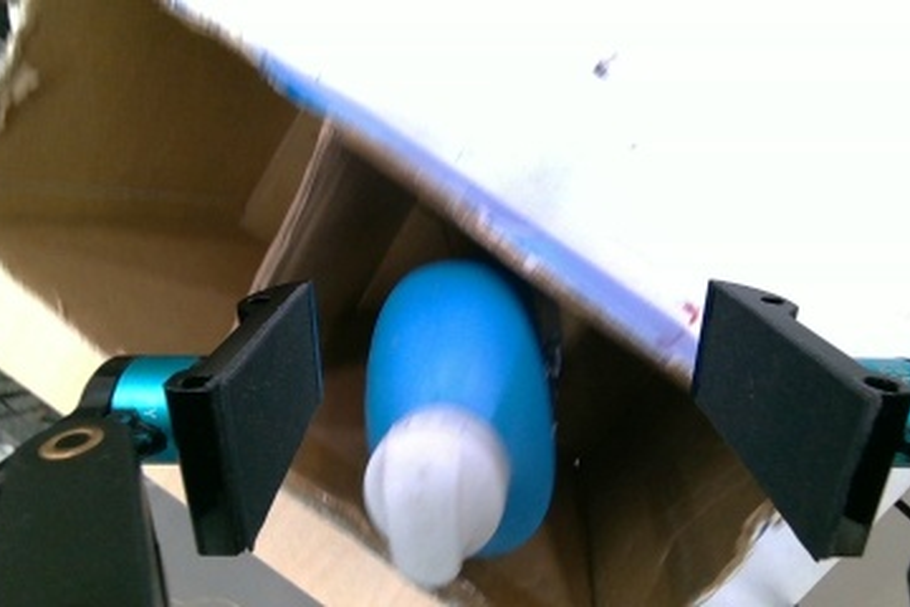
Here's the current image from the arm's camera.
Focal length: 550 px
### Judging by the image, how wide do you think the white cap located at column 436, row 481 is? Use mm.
Approx. 33 millimeters.

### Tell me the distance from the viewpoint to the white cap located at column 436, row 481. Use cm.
Approx. 11.7 centimeters.

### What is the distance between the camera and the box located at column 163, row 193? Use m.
Approx. 0.248 meters.

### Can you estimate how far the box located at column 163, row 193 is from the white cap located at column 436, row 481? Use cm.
Approx. 20.5 centimeters.

